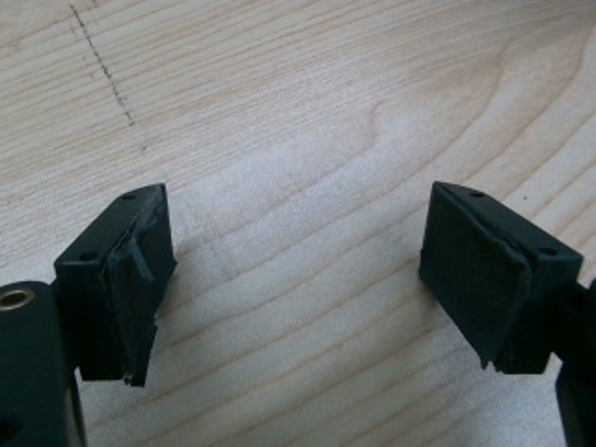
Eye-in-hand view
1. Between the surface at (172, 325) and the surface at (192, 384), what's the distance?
about 0.015 m
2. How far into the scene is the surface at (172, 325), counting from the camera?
about 0.098 m
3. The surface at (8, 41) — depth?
about 0.134 m
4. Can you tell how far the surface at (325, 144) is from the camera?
about 0.124 m
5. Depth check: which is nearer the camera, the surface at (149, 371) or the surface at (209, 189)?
the surface at (149, 371)
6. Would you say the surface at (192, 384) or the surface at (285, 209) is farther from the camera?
the surface at (285, 209)
